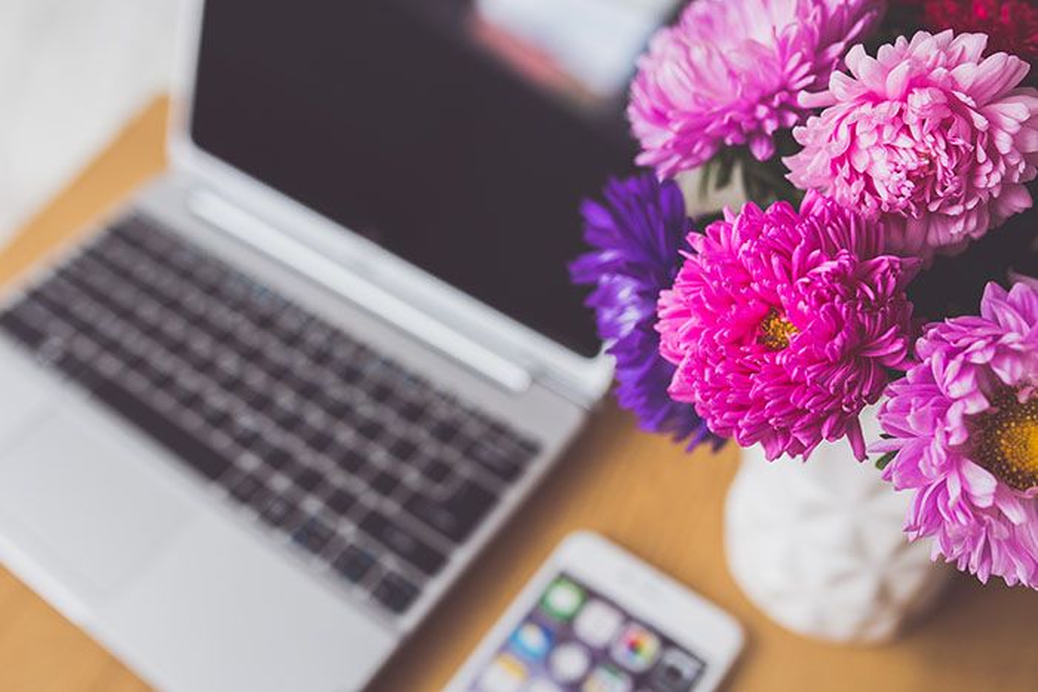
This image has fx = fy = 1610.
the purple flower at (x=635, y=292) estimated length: 101 mm
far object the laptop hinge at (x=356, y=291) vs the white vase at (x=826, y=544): the laptop hinge
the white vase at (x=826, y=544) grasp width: 103 mm
